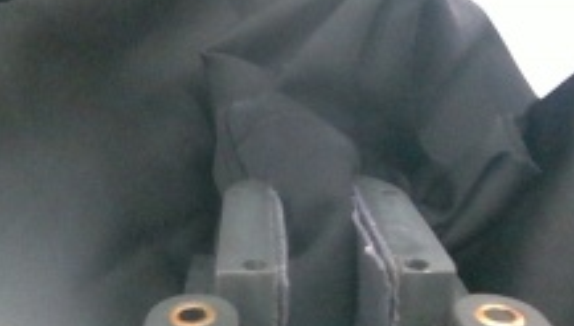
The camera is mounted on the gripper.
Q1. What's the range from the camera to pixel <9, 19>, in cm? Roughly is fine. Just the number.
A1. 14

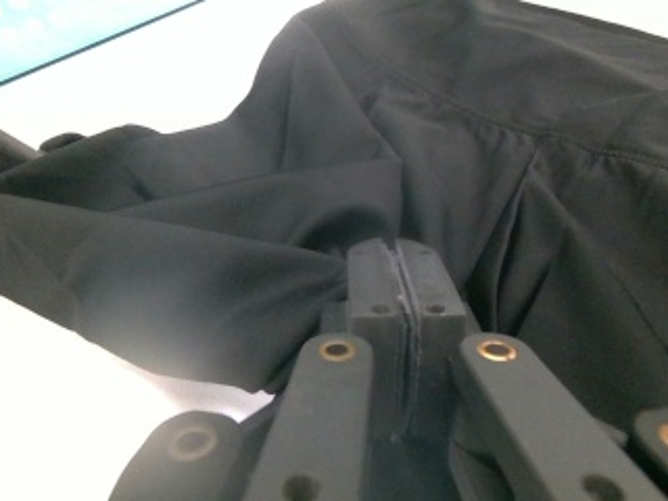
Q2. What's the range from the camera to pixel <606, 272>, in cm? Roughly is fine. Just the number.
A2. 15

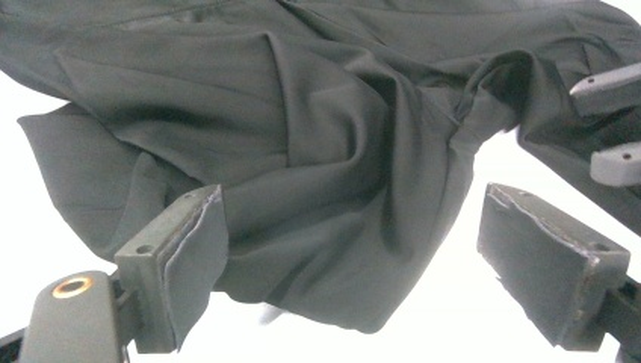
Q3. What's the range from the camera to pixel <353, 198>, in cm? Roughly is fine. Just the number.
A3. 14

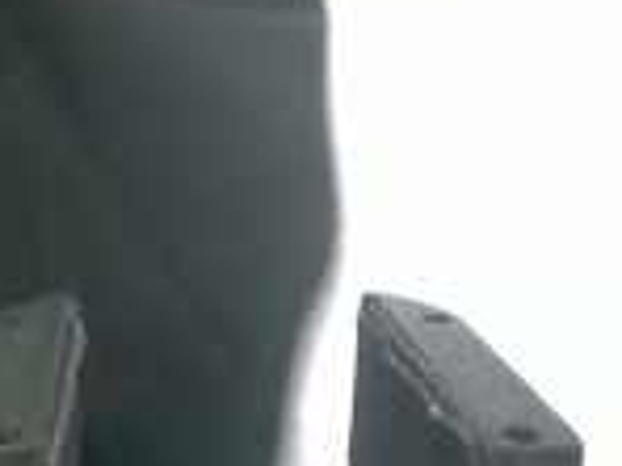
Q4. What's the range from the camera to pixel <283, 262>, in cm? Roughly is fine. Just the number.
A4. 12

